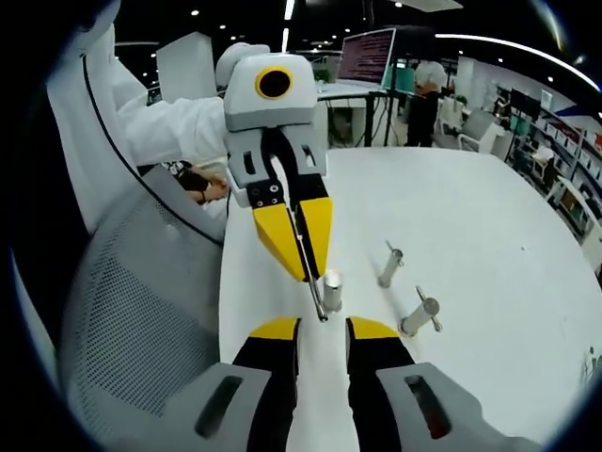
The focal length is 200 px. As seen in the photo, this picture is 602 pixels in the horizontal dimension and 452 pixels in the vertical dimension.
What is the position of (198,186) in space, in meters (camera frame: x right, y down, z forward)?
(-0.511, -0.193, 0.756)

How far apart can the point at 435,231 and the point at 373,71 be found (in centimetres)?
53.9

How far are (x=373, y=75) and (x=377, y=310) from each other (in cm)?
65.5

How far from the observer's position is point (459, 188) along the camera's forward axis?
41.2cm

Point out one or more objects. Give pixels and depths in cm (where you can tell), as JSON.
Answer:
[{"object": "cotter pin", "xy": [317, 297]}, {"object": "bare pin", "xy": [331, 283], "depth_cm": 17.8}, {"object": "fitted pin", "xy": [390, 265], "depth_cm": 21.0}]

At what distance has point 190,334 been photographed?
19.1cm

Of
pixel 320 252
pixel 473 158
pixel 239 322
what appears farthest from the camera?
pixel 473 158

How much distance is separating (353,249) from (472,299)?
0.203 metres

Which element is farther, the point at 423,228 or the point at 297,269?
the point at 423,228

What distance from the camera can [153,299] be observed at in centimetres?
16.4

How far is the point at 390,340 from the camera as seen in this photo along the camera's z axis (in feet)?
0.257

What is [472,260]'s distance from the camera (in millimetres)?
257

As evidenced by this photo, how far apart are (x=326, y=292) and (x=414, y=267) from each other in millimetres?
148

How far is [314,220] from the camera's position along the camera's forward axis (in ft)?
0.398

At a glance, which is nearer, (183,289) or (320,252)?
(320,252)

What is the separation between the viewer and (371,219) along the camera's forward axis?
1.094 feet

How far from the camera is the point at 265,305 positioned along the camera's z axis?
229 mm

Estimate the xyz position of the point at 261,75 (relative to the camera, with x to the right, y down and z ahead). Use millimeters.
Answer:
(-37, -108, 105)
